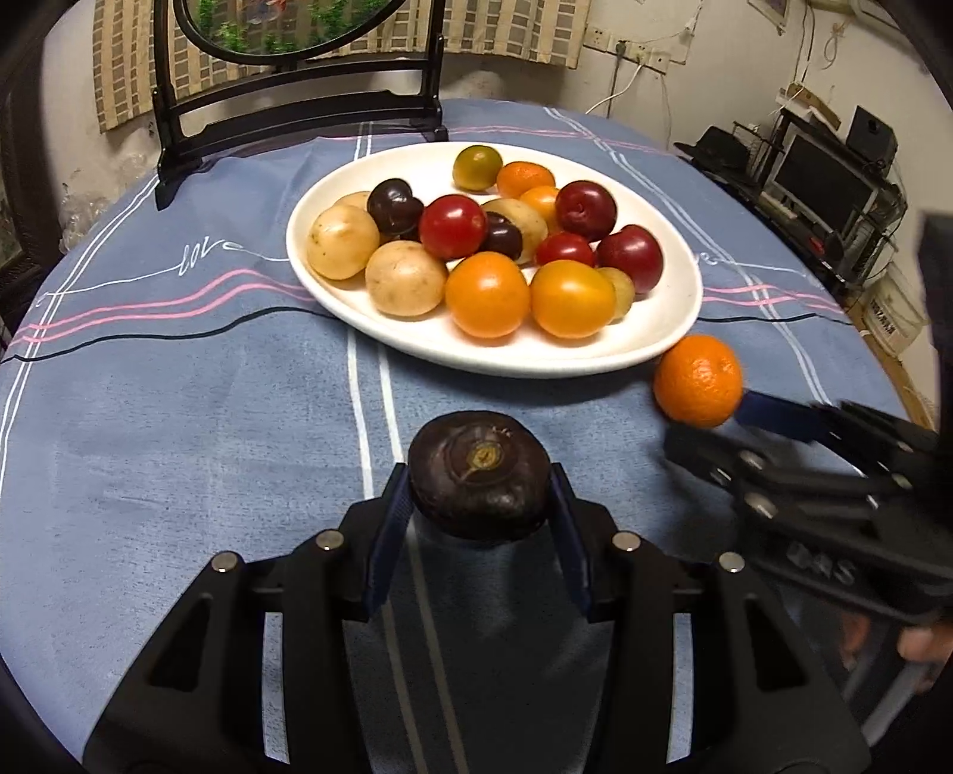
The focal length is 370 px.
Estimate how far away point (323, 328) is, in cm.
15.7
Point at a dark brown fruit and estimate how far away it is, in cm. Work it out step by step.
Pixel: (480, 475)
Edges: (409, 473), (549, 477)
Size in the image = sqrt((549 - 409)^2 + (477 - 473)^2) = 140 px
True size ≈ 4.3 cm
Distance = focal length * true size / size in the image = 370 * 4.3 / 140 = 11.4 cm
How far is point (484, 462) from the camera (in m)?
0.108
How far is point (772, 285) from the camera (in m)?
0.251
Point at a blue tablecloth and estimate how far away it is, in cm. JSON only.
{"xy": [179, 447], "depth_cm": 12.1}
